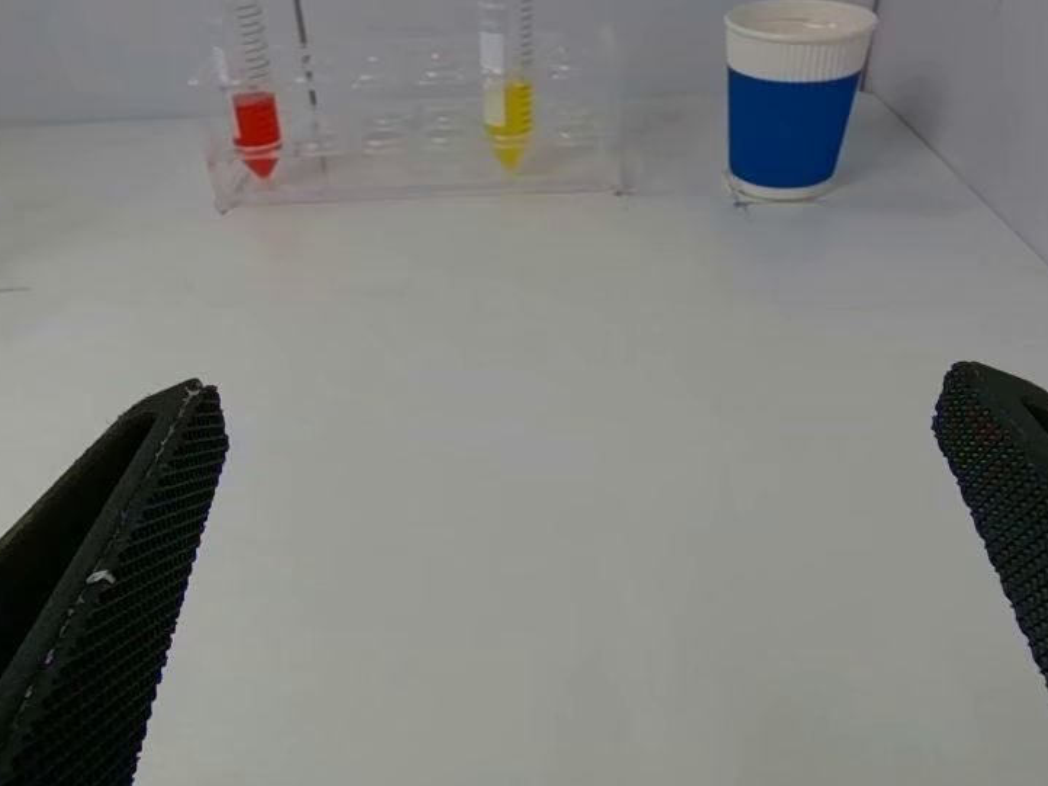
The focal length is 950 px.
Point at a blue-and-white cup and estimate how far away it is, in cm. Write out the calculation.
Pixel: (768, 135)
Endpoints: (727, 99), (852, 99)
Span in pixels = 852 - 727 = 125 px
Actual span ~ 6.4 cm
Depth = focal length * actual span / span in pixels = 950 * 6.4 / 125 = 48.6 cm
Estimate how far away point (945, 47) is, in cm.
56.0
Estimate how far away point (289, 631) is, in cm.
29.0
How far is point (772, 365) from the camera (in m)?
0.397
